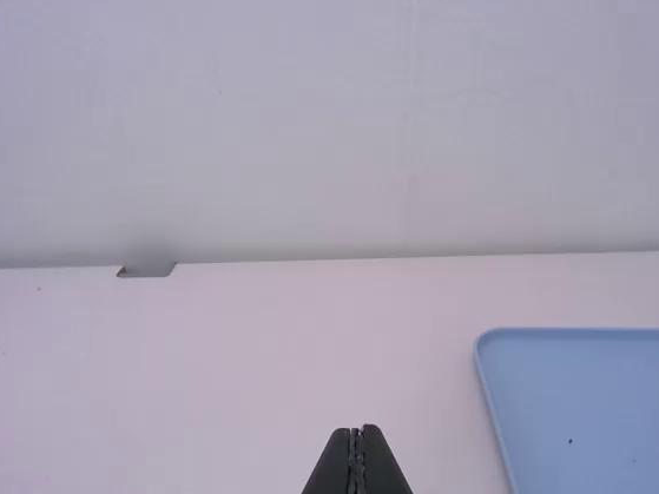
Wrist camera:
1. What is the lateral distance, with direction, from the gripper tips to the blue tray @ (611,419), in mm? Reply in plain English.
For the blue tray @ (611,419): 195 mm to the right.
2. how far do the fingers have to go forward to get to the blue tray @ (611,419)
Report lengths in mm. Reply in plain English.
It's 201 mm.
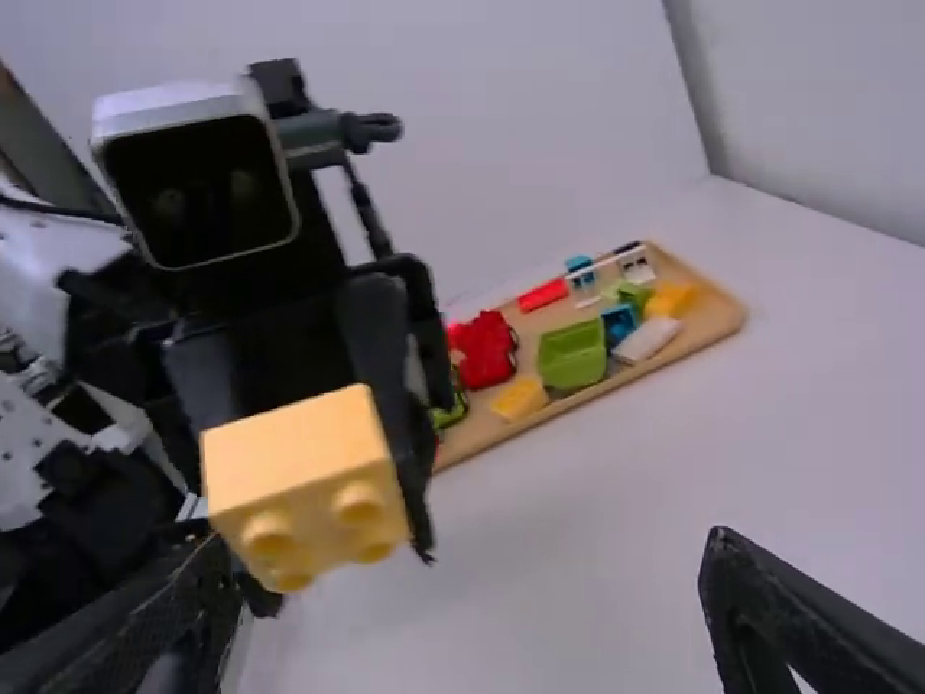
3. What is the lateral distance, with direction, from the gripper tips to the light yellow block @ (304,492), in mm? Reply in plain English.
For the light yellow block @ (304,492): 29 mm to the left.
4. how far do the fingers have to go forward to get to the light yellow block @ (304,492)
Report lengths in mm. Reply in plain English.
It's 10 mm.
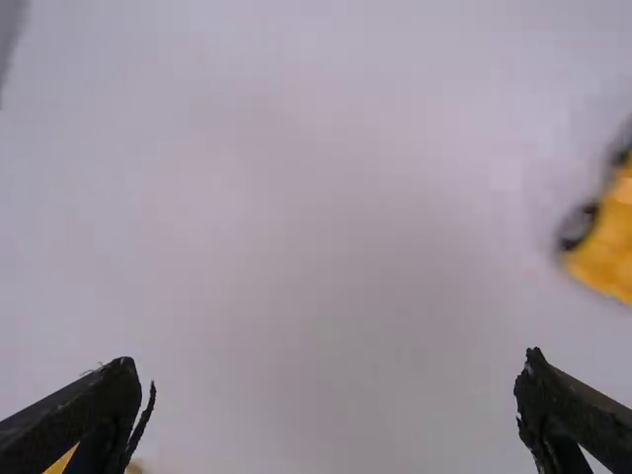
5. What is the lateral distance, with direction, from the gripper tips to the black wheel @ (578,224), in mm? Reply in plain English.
For the black wheel @ (578,224): 138 mm to the right.
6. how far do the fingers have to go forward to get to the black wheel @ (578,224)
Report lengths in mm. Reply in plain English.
It's 122 mm.
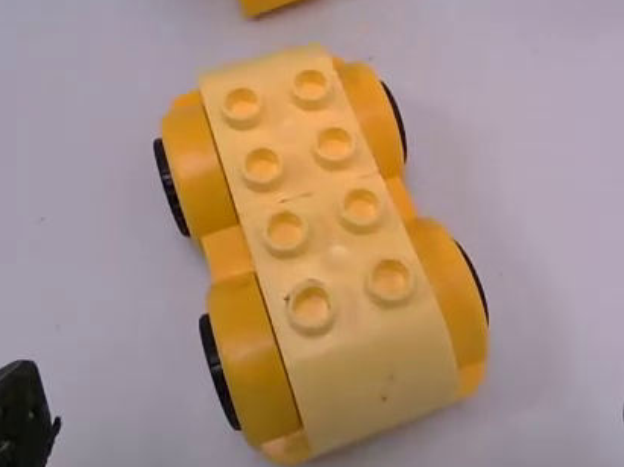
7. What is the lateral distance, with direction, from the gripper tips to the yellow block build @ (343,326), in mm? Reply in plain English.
For the yellow block build @ (343,326): 1 mm to the right.
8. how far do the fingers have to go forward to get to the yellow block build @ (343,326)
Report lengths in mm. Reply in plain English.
It's 19 mm.
